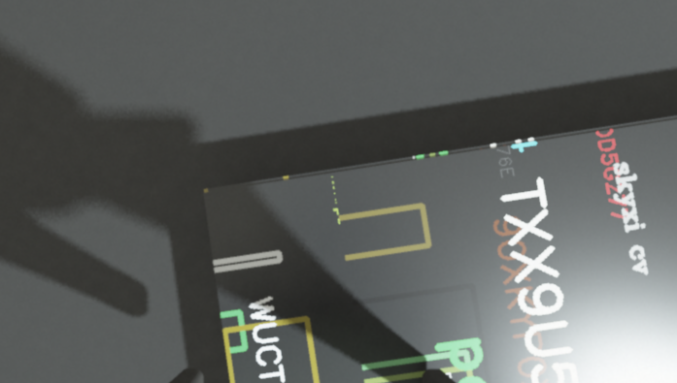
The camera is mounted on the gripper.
Give an estimate of the distance between the point at (471,8) and the book at (483,278). Use cm.
8.6 centimeters
Depth reading at the book at (483,278) in cm?
13.8 centimeters, roughly.
camera distance: the point at (511,109) less than the point at (422,191)? Reply YES or NO.
NO.
What depth would a depth sensor at the camera report for the point at (471,8) in cm?
17.1 centimeters or so.
distance camera the point at (278,133)
Use cm.
The point at (278,133) sits about 16.8 centimeters away.
distance from camera to the point at (281,21) in cm?
I'd estimate 17.0 centimeters.
Please estimate how far the point at (422,191) lies from the point at (580,33). Use cm.
It's about 8.0 centimeters.
Measure the point at (281,21) to the point at (278,133), straight line. Use cm.
I get 3.6 centimeters.
